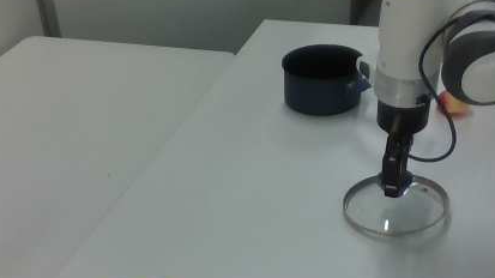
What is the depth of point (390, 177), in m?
1.11
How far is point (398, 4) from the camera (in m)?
0.93
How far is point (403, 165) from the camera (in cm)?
111.4
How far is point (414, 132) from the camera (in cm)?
106.9
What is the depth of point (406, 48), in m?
0.96
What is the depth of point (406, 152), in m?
1.10
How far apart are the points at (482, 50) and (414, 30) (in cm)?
10.5
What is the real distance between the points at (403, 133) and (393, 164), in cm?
4.7
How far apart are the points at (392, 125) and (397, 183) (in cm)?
9.4
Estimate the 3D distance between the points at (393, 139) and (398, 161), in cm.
3.5
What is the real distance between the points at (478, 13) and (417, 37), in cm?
7.9
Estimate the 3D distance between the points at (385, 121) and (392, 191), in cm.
12.6
